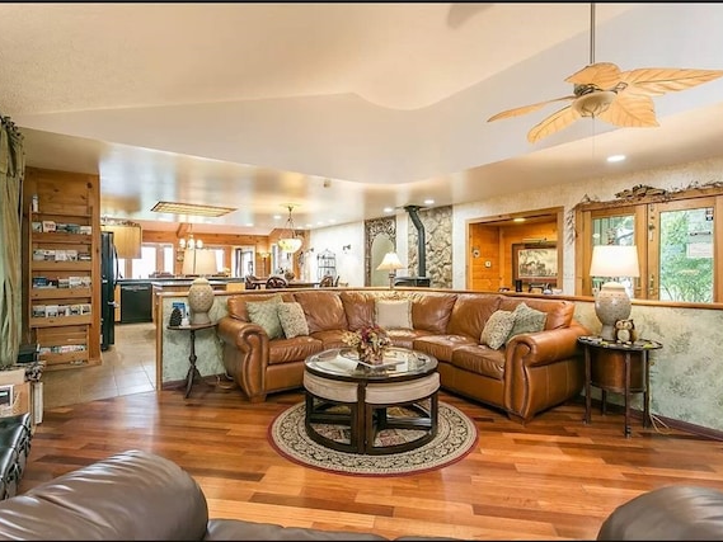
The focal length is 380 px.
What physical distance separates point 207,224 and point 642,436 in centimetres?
1027

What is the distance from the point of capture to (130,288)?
318 inches

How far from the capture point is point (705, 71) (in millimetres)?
1802

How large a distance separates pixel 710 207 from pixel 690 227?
268 millimetres

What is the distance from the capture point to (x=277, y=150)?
4.21 metres

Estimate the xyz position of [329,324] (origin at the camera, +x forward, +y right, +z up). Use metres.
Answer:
(4.58, -0.38, -0.65)

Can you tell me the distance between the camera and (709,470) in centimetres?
225

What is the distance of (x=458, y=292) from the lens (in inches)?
183

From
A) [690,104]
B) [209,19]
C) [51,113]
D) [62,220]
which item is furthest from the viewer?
[62,220]

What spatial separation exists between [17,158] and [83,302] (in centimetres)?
222

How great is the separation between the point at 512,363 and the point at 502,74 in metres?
2.74

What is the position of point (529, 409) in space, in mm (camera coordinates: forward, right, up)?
(2916, 1313, -1082)

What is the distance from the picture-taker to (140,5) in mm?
1028

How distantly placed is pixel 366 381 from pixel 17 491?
1.96 metres

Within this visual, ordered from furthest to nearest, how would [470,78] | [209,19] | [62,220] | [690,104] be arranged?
[62,220] > [470,78] > [690,104] > [209,19]

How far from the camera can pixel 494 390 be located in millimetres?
3123

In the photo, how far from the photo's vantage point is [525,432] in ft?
9.19

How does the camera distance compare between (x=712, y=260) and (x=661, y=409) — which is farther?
(x=712, y=260)

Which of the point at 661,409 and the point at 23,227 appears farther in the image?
the point at 23,227

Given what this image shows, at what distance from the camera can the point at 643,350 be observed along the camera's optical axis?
9.02ft

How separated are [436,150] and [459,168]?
0.42m

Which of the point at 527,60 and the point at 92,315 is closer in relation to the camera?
the point at 527,60

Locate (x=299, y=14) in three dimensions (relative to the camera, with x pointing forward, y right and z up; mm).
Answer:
(1182, -194, 803)
